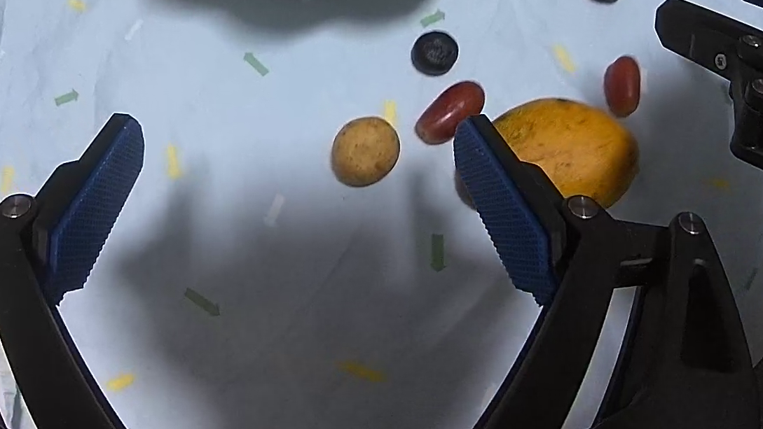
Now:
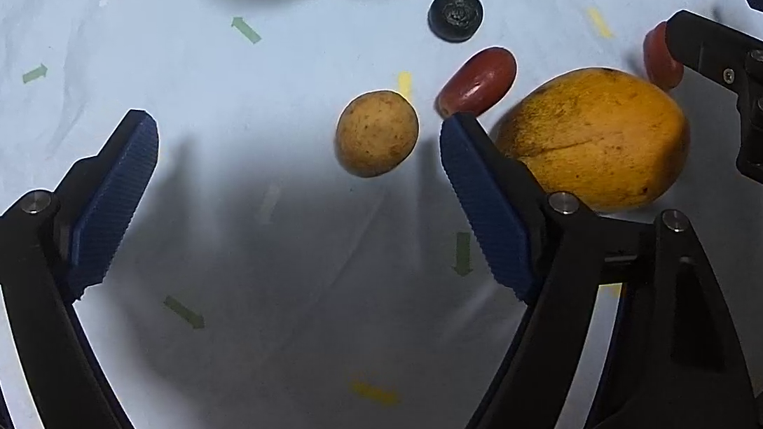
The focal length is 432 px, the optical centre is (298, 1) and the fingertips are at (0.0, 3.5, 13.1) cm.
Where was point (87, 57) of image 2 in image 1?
[115, 85]
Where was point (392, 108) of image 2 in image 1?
[377, 131]
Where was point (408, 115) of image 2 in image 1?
[391, 136]
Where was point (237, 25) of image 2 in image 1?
[248, 60]
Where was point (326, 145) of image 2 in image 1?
[323, 160]
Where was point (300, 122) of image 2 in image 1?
[300, 142]
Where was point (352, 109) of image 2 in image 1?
[345, 131]
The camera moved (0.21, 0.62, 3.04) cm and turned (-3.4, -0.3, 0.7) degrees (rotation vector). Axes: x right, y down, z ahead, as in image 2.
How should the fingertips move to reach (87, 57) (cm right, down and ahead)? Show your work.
In image 1: (115, 85)
Lens distortion: too large to triangulate
Depth: about 17.2 cm
Right of the camera: about -9.2 cm
Down from the camera: about 2.5 cm
From the fingertips = (right, down, depth) - fingertips = (-9.2, 2.5, 17.2) - (0.0, 3.5, 13.1) = (-9.2, -1.0, 4.1) cm
Between the fingers? no
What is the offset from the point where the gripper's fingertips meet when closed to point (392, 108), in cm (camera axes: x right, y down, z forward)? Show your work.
In image 1: (377, 131)
Lens distortion: small
With the camera's turn undone = (377, 131) rotated by (3.4, 0.3, -0.7) degrees = (379, 103)
Shift in x = 379 - 392 = -13 px
Pixels from centre = 379 - 298 = 81 px
Depth = (focal length * move right - pixels from centre * move ahead) / shift = (432 * 0.21 - 81 * 3.04) / (-13) = (90.72 - 246.24) / (-13) = -155.52 / (-13) = 12.0 cm
Right of the camera: about 2.7 cm
Down from the camera: about 3.1 cm
From the fingertips = (right, down, depth) - fingertips = (2.7, 3.1, 12.0) - (0.0, 3.5, 13.1) = (2.7, -0.4, -1.1) cm
Between the fingers? maybe
